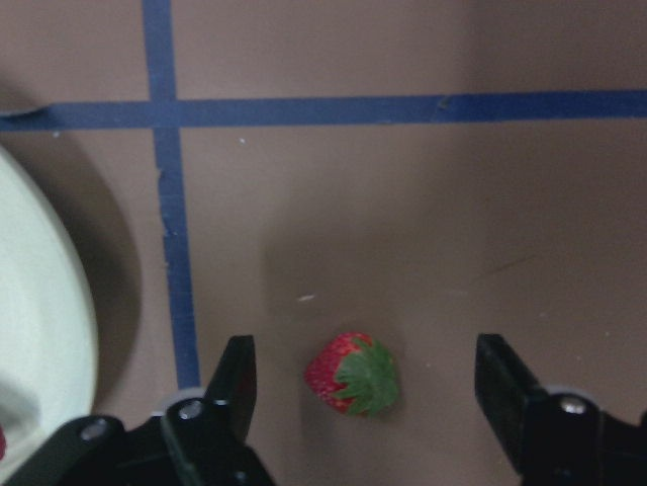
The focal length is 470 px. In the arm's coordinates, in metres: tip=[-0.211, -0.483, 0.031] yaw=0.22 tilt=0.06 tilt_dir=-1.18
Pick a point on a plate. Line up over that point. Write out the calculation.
Plate: pixel (48, 323)
Where the gripper would land: (360, 314)
Offset right in the image ≈ -0.120 m
Offset up in the image ≈ 0.003 m
Image right, in the arm's axes = (cos(yaw), sin(yaw)) = (cos(0.22), sin(0.22)) = (0.976, 0.218)
Image up, in the arm's axes = (-sin(yaw), cos(yaw)) = (-0.218, 0.976)
Move = offset right × image right + offset up × image up = -0.120 × (0.976, 0.218) + 0.003 × (-0.218, 0.976) = (-0.118, -0.023) m
Target = tip + move = (-0.211, -0.483) + (-0.118, -0.023) = (-0.329, -0.506) m
Distance to move = √((-0.118)² + (-0.023)²) = 0.120 m
Lined up before the move (within 0.02 m)? 0.120 ≥ 0.02, so no
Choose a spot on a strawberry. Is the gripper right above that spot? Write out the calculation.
Strawberry: pixel (351, 375)
Where the gripper would land: (360, 314)
Offset right in the image ≈ -0.004 m
Offset up in the image ≈ -0.023 m
Image right, in the arm's axes = (cos(yaw), sin(yaw)) = (cos(0.22), sin(0.22)) = (0.976, 0.218)
Image up, in the arm's axes = (-sin(yaw), cos(yaw)) = (-0.218, 0.976)
Move = offset right × image right + offset up × image up = -0.004 × (0.976, 0.218) + (-0.023) × (-0.218, 0.976) = (0.001, -0.023) m
Target = tip + move = (-0.211, -0.483) + (0.001, -0.023) = (-0.210, -0.506) m
Distance to move = √(0.001² + (-0.023)²) = 0.023 m
Lined up (within 0.02 m)? 0.023 ≥ 0.02, so no
